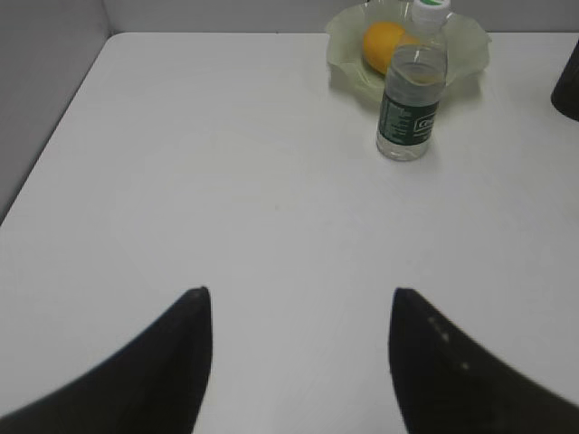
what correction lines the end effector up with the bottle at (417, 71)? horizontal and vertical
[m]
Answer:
Right 0.118 meters / up 0.035 meters
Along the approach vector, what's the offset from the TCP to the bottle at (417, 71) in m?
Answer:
Around 0.343 meters
